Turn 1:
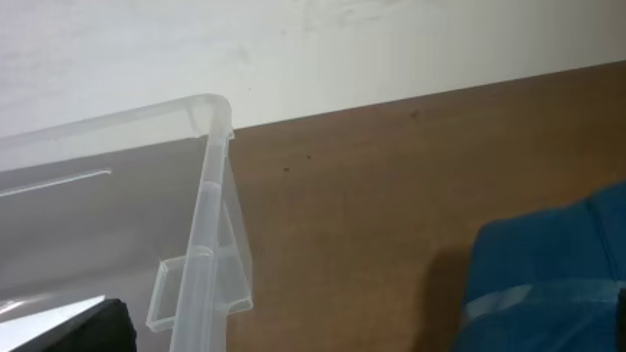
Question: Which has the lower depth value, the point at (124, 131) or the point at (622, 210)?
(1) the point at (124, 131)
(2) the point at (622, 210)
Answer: (2)

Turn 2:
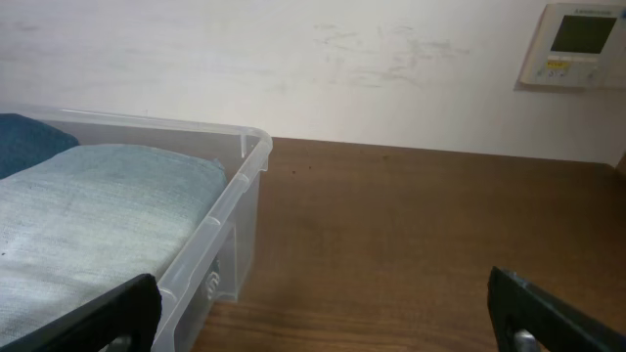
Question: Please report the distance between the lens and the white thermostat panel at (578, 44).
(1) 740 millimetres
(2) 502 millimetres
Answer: (2)

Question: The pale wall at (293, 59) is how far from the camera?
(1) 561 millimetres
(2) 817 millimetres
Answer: (1)

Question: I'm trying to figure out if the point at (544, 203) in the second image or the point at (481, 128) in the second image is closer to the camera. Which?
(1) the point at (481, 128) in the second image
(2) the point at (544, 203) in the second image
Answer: (2)

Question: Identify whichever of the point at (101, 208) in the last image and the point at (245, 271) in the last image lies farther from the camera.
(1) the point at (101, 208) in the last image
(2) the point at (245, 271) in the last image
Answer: (2)

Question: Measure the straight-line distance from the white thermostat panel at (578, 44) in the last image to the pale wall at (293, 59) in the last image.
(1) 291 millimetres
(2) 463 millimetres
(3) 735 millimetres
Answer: (2)

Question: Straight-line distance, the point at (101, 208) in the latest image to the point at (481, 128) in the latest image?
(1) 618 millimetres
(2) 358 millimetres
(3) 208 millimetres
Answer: (1)

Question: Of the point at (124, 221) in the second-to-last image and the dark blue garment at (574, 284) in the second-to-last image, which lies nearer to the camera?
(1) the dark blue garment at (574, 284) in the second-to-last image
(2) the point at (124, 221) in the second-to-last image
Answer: (1)

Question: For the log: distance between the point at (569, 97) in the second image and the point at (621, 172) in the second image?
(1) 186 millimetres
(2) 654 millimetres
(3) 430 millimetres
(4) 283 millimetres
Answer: (1)

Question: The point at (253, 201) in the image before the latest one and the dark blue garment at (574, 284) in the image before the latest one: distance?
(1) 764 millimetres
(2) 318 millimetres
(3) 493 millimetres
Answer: (2)

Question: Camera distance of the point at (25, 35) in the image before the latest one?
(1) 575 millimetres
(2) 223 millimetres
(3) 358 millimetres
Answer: (1)

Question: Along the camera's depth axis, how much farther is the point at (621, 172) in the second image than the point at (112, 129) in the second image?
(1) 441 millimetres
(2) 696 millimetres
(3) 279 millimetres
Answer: (3)

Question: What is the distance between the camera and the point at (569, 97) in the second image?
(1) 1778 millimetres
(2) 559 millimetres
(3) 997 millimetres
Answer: (2)

